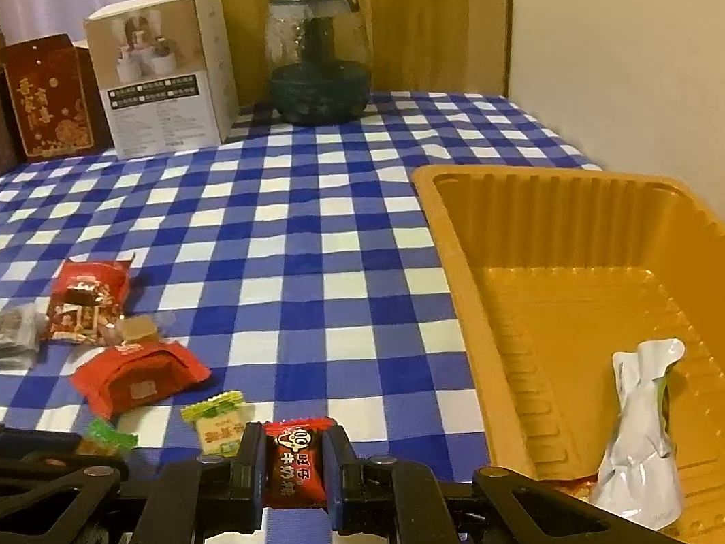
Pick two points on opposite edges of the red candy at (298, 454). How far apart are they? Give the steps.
True span ≈ 2.3 cm
Opposite edges: (297, 508), (299, 419)
Apparent span = √((299 − 297)² + (508 − 419)²) = 89 px
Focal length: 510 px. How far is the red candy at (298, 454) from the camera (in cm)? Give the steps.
Distance = focal length × true span ÷ apparent span = 510 × 2.3 ÷ 89 = 13.2 cm
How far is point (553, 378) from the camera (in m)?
0.250
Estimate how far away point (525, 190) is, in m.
0.304
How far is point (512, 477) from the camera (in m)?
0.085
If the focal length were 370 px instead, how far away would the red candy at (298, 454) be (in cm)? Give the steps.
Distance = focal length × true span ÷ apparent span = 370 × 2.3 ÷ 89 = 9.6 cm
